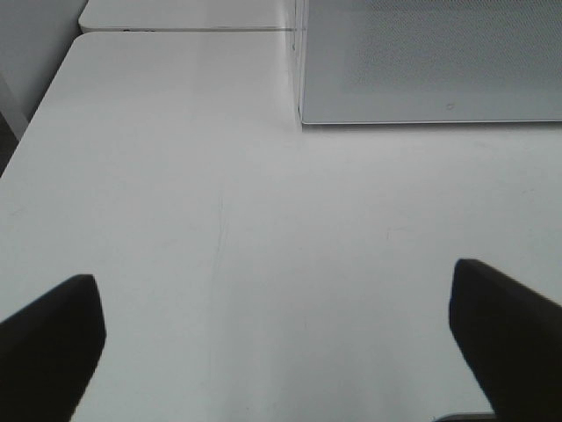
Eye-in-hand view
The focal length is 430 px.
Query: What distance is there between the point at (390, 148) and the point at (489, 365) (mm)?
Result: ~443 millimetres
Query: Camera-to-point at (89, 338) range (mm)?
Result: 112 millimetres.
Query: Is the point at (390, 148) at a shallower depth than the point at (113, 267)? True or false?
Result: False
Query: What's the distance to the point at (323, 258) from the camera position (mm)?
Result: Maybe 430 millimetres.
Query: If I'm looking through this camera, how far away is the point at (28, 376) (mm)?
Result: Close to 87 millimetres.
